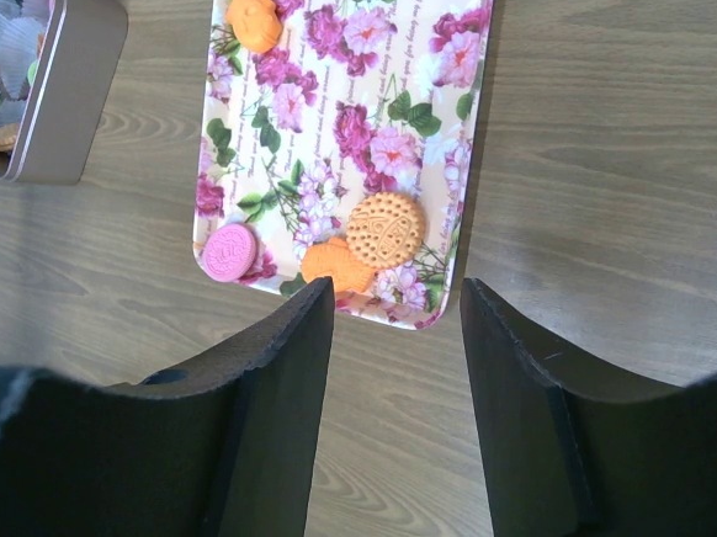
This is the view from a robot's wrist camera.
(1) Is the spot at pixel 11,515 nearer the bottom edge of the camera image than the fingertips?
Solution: yes
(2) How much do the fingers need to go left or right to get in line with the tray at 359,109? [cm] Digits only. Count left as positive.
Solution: +2
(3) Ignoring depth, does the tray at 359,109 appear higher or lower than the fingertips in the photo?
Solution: higher
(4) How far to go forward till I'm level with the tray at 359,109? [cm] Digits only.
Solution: 18
